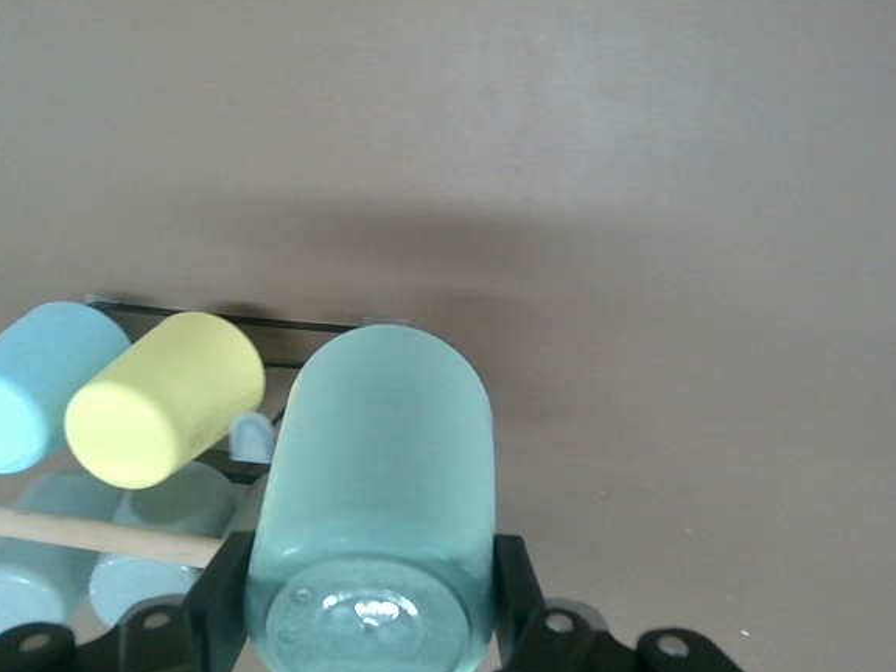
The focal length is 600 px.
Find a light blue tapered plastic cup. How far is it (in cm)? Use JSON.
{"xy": [369, 590], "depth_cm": 12.3}
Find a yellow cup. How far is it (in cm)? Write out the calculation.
Location: (161, 405)
Endpoints: (85, 468), (245, 334)
Span in the image = √((245 - 85)² + (468 - 334)²) = 209 px
True span ≈ 10.3 cm
Depth = focal length · true span / span in the image = 600 · 10.3 / 209 = 29.6 cm
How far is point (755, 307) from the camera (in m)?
0.38
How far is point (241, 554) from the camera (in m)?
0.14
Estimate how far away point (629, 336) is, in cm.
39.7
